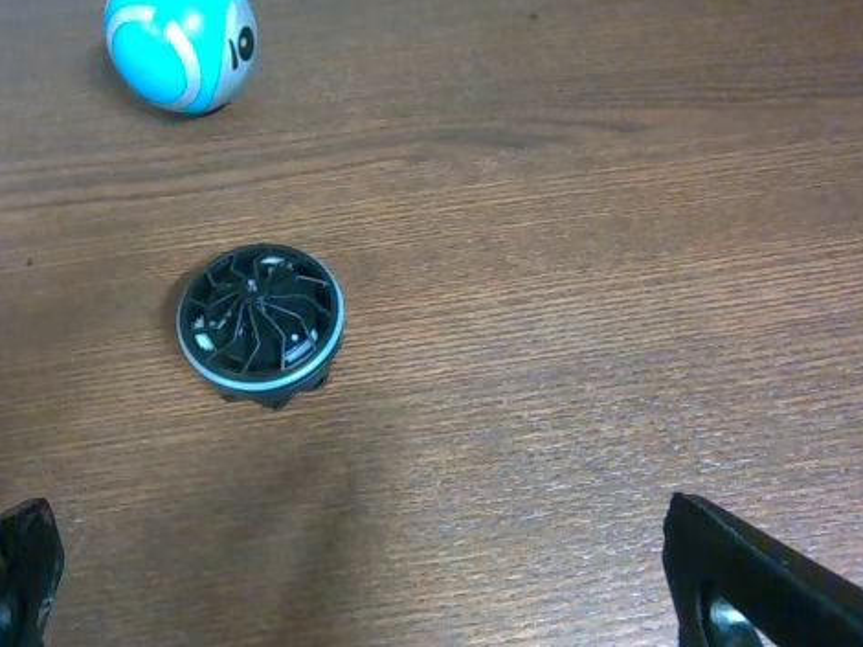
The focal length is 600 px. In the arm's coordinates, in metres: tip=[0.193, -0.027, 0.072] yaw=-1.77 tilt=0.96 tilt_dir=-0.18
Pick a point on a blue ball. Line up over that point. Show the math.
Blue ball: at (180, 28)
Spot straight below the gripper: (351, 590)
Offset right in the picture: about -0.063 m
Offset up in the picture: about 0.183 m
Picture right, in the arm's axes = (cos(yaw), sin(yaw)) = (cos(-1.77), sin(-1.77)) = (-0.198, -0.980)
Picture up, in the arm's axes = (-sin(yaw), cos(yaw)) = (0.980, -0.198)
Move = offset right * picture right + offset up * picture up = -0.063 * (-0.198, -0.980) + 0.183 * (0.980, -0.198) = (0.192, 0.026) m
Goal = tip + move = (0.193, -0.027) + (0.192, 0.026) = (0.385, -0.001) m
Length of the move = sqrt(0.192^2 + 0.026^2) = 0.194 m
Lined up to begin with (within 0.02 m)? 0.194 >= 0.02, so no
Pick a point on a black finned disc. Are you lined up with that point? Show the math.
Black finned disc: at (259, 318)
Spot straight below the gripper: (351, 590)
Offset right in the picture: about -0.028 m
Offset up in the picture: about 0.075 m
Picture right, in the arm's axes = (cos(yaw), sin(yaw)) = (cos(-1.77), sin(-1.77)) = (-0.198, -0.980)
Picture up, in the arm's axes = (-sin(yaw), cos(yaw)) = (0.980, -0.198)
Move = offset right * picture right + offset up * picture up = -0.028 * (-0.198, -0.980) + 0.075 * (0.980, -0.198) = (0.079, 0.013) m
Goal = tip + move = (0.193, -0.027) + (0.079, 0.013) = (0.272, -0.014) m
Length of the move = sqrt(0.079^2 + 0.013^2) = 0.080 m
Lined up (within 0.02 m)? 0.080 >= 0.02, so no
